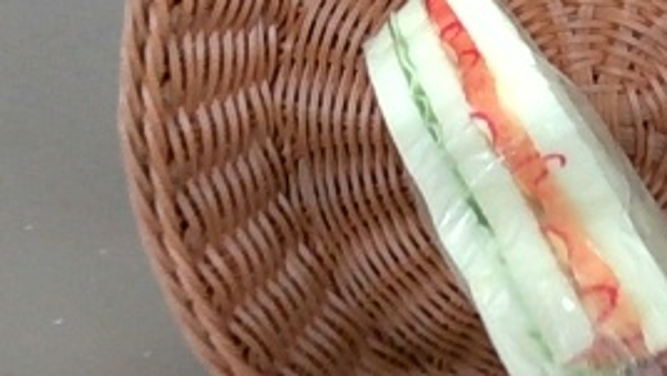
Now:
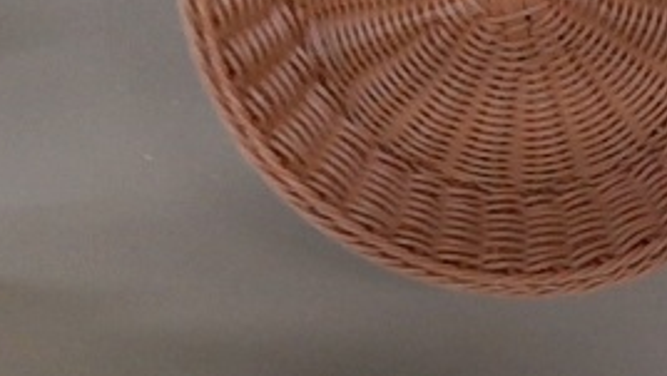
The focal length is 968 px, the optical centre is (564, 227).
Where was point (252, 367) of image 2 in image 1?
out of view
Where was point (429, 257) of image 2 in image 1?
out of view
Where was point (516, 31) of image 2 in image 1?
hidden
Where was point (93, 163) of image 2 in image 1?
out of view
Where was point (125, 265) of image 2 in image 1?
out of view
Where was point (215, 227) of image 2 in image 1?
out of view
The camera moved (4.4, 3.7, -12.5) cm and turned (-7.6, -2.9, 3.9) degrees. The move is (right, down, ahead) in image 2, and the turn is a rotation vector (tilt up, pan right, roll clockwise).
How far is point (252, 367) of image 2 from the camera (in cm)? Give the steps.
In image 1: out of view, so can't triangulate
Depth ≈ 56.1 cm
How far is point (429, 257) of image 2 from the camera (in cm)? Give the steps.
In image 1: out of view, so can't triangulate
Depth ≈ 47.5 cm
